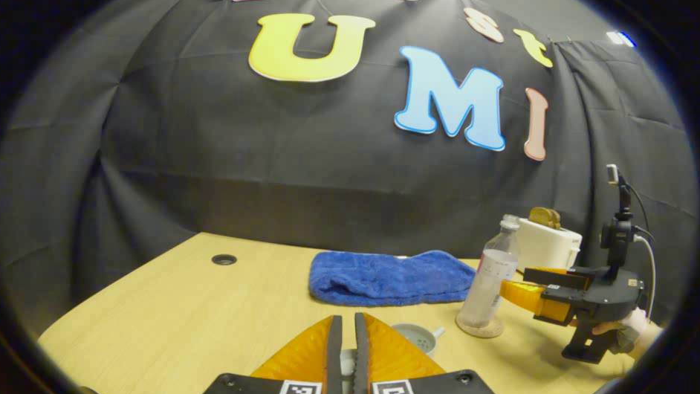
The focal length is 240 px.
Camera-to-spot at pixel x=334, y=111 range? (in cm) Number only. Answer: 58.0
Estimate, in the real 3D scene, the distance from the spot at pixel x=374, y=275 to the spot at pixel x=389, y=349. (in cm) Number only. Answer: 36.0
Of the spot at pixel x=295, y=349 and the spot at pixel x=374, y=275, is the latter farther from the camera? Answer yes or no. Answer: yes
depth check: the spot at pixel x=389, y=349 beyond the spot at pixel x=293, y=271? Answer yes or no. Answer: no
